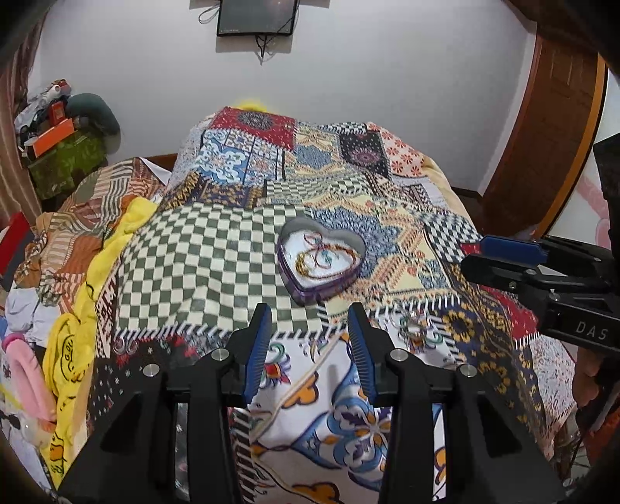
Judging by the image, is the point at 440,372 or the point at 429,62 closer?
the point at 440,372

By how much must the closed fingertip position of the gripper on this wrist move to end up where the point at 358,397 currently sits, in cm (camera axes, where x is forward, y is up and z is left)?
(2.0, -7.4, -3.5)

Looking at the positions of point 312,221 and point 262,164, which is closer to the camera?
point 312,221

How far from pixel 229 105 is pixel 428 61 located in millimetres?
1270

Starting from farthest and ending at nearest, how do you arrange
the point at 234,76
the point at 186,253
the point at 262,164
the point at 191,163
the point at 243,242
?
the point at 234,76 → the point at 262,164 → the point at 191,163 → the point at 243,242 → the point at 186,253

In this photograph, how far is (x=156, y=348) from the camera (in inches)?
6.79

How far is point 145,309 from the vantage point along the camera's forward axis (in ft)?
0.676

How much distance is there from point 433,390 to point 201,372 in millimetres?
77

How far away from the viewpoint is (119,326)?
189 mm

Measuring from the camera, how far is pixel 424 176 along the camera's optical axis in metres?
0.642

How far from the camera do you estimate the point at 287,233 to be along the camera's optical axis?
0.277 meters

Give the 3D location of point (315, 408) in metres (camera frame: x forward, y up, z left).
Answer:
(0.150, -0.118, -0.004)

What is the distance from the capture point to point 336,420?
13.7 cm

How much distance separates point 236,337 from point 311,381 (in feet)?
0.372

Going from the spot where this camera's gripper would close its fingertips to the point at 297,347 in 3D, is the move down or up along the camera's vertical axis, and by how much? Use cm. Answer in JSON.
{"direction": "down", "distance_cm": 5.2}

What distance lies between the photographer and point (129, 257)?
0.783 ft

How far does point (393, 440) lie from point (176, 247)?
26.8 centimetres

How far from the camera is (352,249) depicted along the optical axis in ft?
0.871

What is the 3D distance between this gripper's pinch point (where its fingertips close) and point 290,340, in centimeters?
9.3

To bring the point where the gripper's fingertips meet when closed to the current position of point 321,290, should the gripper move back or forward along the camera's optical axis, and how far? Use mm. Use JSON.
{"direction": "forward", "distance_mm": 103}

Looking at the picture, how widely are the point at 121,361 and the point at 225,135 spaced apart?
512 mm

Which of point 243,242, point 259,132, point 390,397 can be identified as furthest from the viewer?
point 259,132

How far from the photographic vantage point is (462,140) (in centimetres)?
146.3

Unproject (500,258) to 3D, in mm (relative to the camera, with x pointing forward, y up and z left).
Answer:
(111, -5, -114)

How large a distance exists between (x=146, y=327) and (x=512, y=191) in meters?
2.249

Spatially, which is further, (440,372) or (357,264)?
(357,264)

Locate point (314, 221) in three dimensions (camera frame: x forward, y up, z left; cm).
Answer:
(28.4, 3.5, -0.4)
